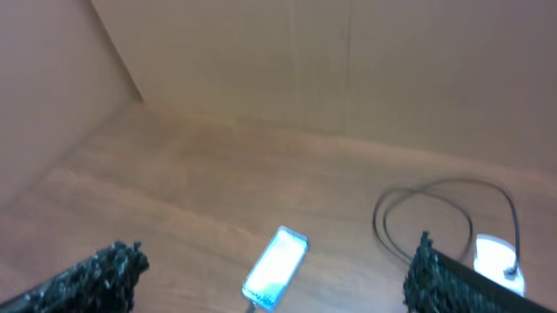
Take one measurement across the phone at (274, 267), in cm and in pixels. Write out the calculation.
Real size ≈ 7.9 cm
Opposite edges: (258, 259), (291, 277)
Apparent size = sqrt((291 - 258)^2 + (277 - 259)^2) = 38 px
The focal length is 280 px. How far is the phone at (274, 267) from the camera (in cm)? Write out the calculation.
Depth = focal length * real size / apparent size = 280 * 7.9 / 38 = 58.2 cm
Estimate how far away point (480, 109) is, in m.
0.626
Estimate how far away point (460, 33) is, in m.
0.547
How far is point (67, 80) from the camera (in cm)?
92.0
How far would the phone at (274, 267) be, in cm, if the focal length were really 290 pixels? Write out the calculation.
Depth = focal length * real size / apparent size = 290 * 7.9 / 38 = 60.3 cm
